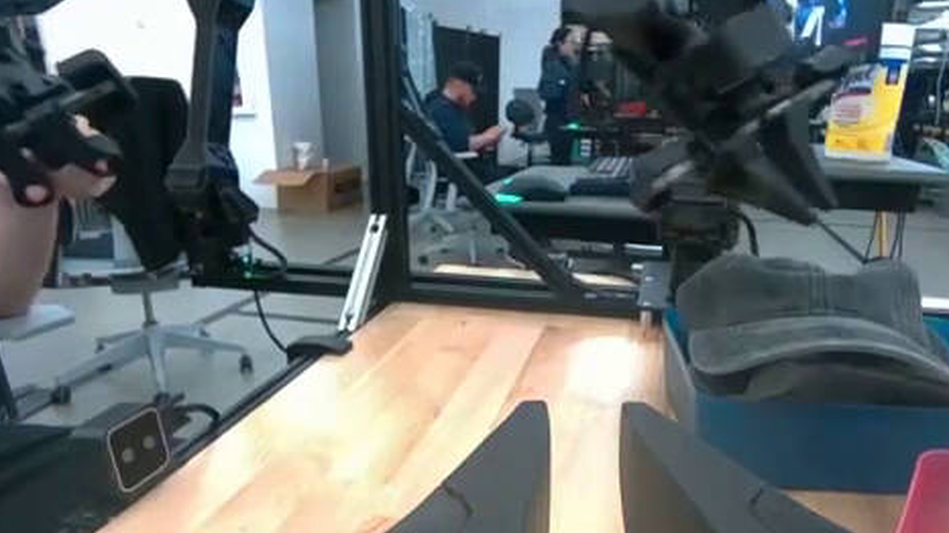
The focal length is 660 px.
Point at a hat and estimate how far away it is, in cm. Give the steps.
Position in the image: (768, 310)
Endpoints: (680, 313), (922, 323)
Apparent size = sqrt((922 - 680)^2 + (323 - 313)^2) = 242 px
Actual size ≈ 16.1 cm
Depth = focal length * actual size / apparent size = 660 * 16.1 / 242 = 43.9 cm
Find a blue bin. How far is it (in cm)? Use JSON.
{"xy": [813, 446], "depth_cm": 42.4}
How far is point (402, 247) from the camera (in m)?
0.807
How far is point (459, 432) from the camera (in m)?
0.515
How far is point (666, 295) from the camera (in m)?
0.749
